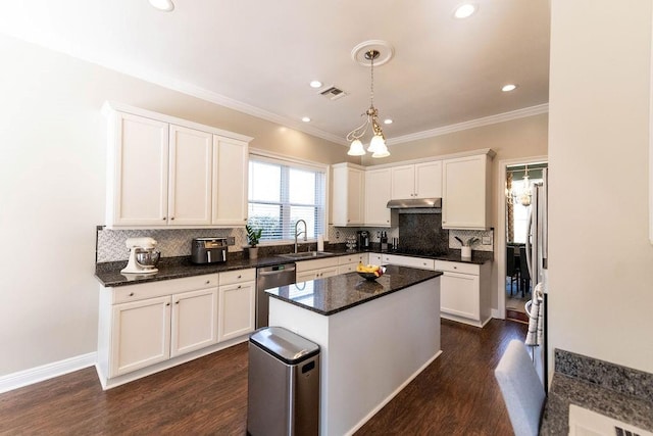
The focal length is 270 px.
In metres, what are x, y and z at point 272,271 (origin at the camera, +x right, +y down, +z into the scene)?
(-0.67, 0.66, 3.40)

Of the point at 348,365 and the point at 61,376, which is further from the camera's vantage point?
the point at 61,376

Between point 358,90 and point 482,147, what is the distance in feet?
7.38

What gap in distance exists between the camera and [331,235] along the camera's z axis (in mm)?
5059

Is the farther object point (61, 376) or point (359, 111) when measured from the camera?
point (359, 111)

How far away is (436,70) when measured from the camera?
2.82 metres

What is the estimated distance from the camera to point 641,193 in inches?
39.5

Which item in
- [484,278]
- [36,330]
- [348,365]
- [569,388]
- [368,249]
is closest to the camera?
[569,388]

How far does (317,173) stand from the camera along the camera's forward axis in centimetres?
498

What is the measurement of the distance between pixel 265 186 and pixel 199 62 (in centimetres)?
184

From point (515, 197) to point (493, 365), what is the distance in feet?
15.4

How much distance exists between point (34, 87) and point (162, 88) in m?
1.02

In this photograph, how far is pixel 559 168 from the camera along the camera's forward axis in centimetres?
116

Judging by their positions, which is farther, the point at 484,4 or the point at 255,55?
the point at 255,55

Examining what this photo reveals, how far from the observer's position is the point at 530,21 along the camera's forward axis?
2.10 metres

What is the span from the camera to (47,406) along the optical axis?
2.06 m

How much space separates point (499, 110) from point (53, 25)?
492 centimetres

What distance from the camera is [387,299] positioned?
2.21 metres

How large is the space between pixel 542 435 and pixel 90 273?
345 centimetres

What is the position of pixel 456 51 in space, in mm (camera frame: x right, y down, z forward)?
(1186, -1516, 2490)

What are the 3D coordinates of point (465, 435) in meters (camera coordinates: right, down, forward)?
(0.93, 1.45, 1.82)

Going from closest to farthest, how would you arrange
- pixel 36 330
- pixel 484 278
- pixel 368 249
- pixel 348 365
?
pixel 348 365, pixel 36 330, pixel 484 278, pixel 368 249

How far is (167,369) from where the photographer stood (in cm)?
261
